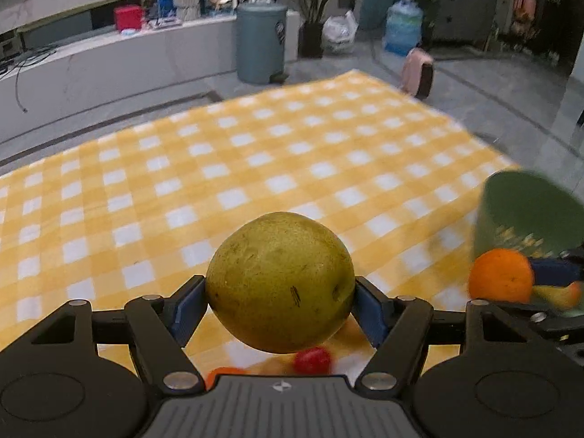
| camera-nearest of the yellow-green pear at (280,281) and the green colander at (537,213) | yellow-green pear |
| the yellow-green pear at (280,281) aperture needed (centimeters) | 5.9 |
